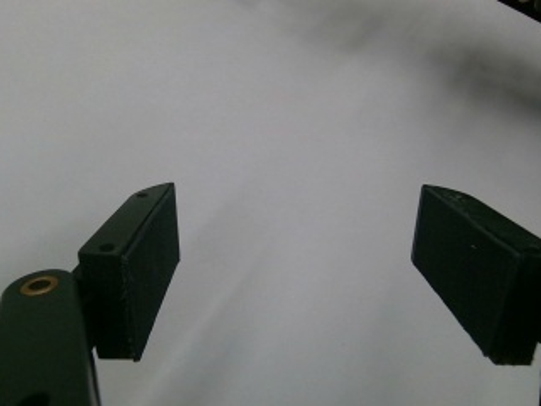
1. depth of the spot at (202,215)
Measure in cm. Number only.
19.1
2. Figure out whether the spot at (301,127) or the spot at (70,137) is nearer the camera.
spot at (70,137)
3. Tell me how far into the scene the spot at (267,104) sits, measured from the camera. Measure in cm. Number only.
24.7
4. Which is the closer of the two, the spot at (492,122) or the spot at (364,345)?
spot at (364,345)
5. Is the spot at (497,295) nearer than 3.1 centimetres to the camera or not?
No.
6. How far is the spot at (364,345) from the spot at (497,295)? Measure in cm. Number only.
11.2
7. The spot at (301,127) from the spot at (492,122), distance? Measure in cm. Number only.
16.8
